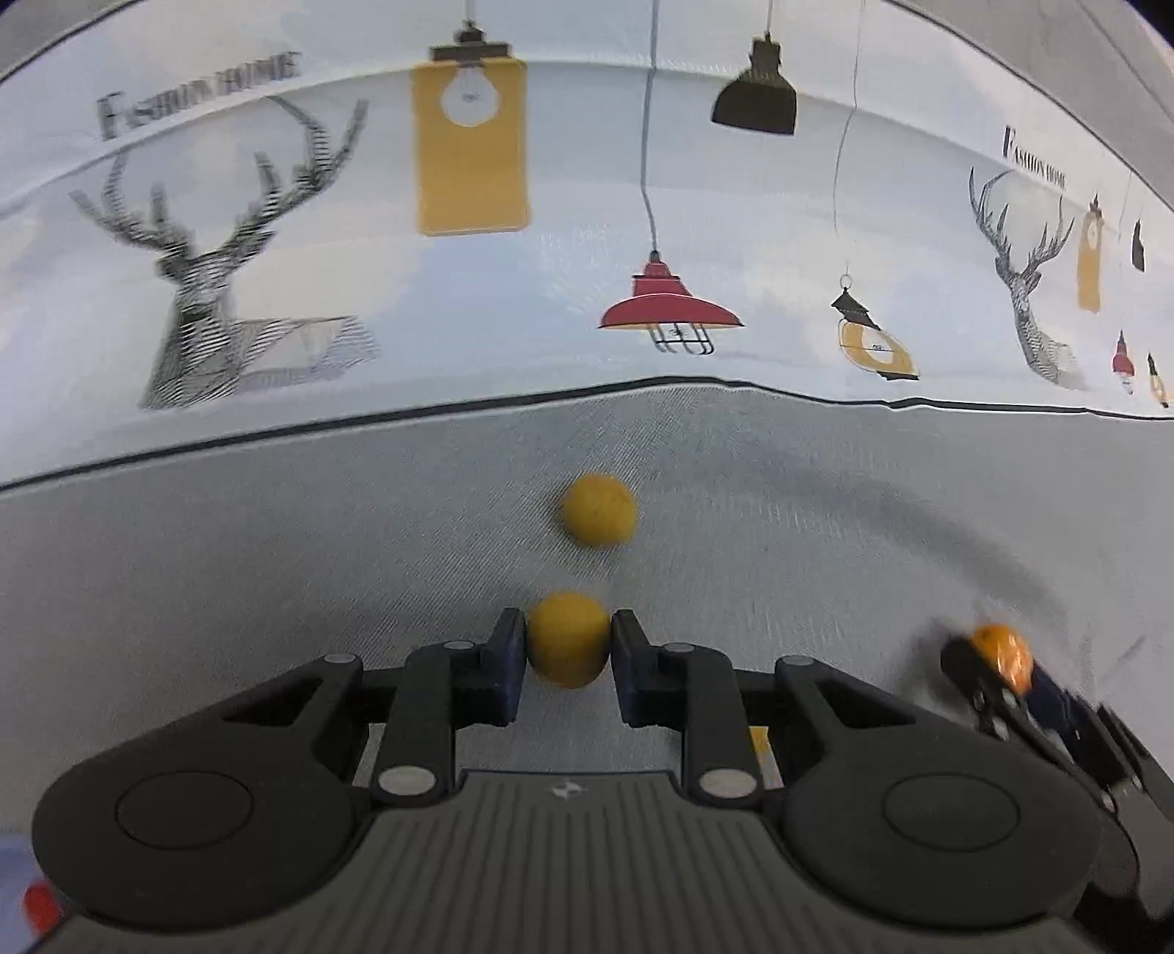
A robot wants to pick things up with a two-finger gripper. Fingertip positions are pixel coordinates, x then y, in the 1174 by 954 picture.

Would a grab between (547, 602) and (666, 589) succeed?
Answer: No

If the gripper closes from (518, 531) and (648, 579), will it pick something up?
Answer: No

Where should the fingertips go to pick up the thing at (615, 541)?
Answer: [[535, 494], [660, 541]]

